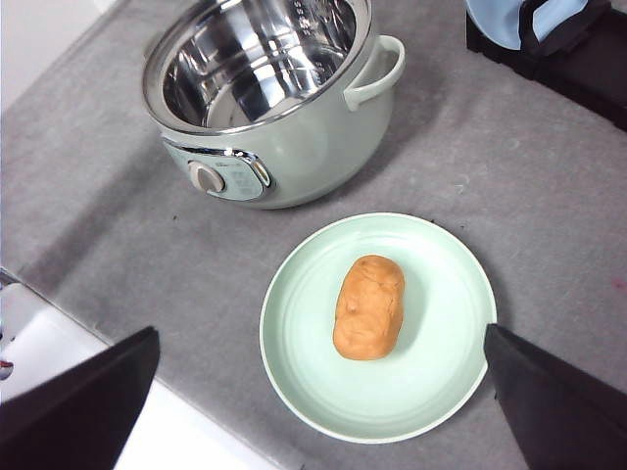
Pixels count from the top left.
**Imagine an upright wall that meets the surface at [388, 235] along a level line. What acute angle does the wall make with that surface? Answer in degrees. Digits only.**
62

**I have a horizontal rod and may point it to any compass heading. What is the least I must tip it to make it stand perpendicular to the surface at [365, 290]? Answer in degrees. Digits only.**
87

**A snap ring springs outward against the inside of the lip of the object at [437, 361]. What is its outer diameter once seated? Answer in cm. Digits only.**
18.8

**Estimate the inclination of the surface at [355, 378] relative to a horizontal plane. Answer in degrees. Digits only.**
1

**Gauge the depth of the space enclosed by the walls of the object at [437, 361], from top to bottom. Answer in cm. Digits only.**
2.1

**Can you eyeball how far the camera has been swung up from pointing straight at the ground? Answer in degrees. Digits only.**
35

